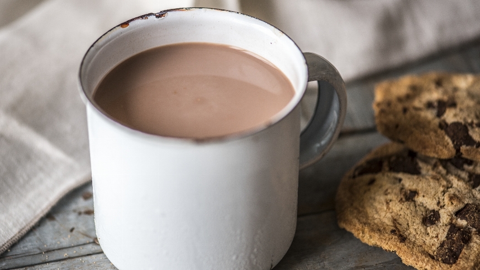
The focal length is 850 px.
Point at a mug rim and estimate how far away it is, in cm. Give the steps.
Position in the image: (190, 139)
Edges: (77, 75), (300, 99)
Size in pixels = √((300 - 77)² + (99 - 75)²) = 224 px
True size ≈ 7.6 cm
Depth = focal length × true size / size in pixels = 850 × 7.6 / 224 = 28.8 cm
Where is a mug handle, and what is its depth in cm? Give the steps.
Position in the image: (323, 110)
Edges: (316, 161), (328, 61)
Size in pixels = √((328 - 316)² + (161 - 61)²) = 101 px
True size ≈ 4.1 cm
Depth = focal length × true size / size in pixels = 850 × 4.1 / 101 = 34.5 cm
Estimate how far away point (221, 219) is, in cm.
30.2
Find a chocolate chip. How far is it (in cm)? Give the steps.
Position in the image: (452, 245)
Edges: (442, 262), (463, 228)
Size in pixels = √((463 - 442)² + (262 - 228)²) = 40 px
True size ≈ 1.6 cm
Depth = focal length × true size / size in pixels = 850 × 1.6 / 40 = 34.0 cm
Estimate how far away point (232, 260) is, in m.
0.315
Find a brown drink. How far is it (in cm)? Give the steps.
Position in the image: (194, 91)
Edges: (93, 94), (293, 89)
Size in pixels = √((293 - 93)² + (94 - 89)²) = 200 px
True size ≈ 7.6 cm
Depth = focal length × true size / size in pixels = 850 × 7.6 / 200 = 32.3 cm
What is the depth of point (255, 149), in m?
0.291
